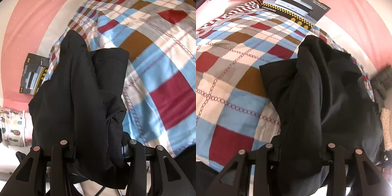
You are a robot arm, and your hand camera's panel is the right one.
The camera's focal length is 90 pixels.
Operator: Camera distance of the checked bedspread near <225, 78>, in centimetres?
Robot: 14.6
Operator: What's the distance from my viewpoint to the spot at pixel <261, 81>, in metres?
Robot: 0.189
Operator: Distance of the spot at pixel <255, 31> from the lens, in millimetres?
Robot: 261
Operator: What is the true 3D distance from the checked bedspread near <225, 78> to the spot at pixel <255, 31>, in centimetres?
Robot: 24.1
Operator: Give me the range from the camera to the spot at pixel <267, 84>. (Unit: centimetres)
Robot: 17.7
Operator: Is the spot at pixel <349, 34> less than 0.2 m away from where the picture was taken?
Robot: no
